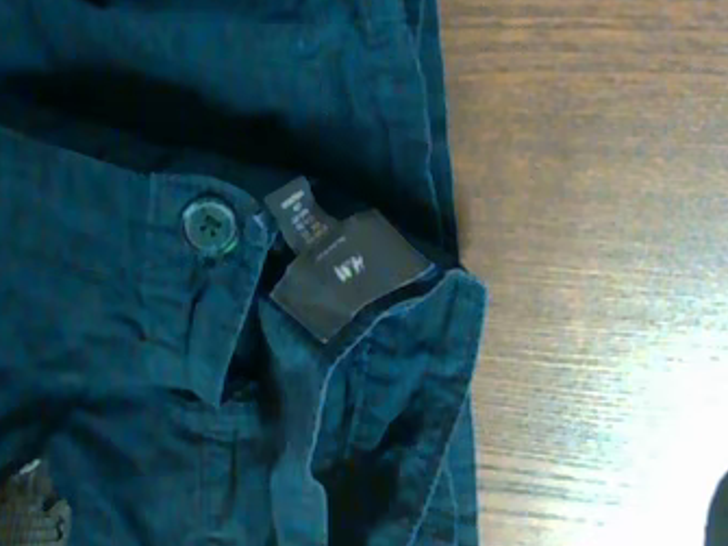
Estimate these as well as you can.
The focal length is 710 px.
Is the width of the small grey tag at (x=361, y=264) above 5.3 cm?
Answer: No
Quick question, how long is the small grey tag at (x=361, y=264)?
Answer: 4.1 cm
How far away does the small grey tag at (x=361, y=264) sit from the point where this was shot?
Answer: 21.3 cm
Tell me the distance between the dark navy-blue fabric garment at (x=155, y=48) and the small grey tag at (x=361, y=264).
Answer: 10.3 cm
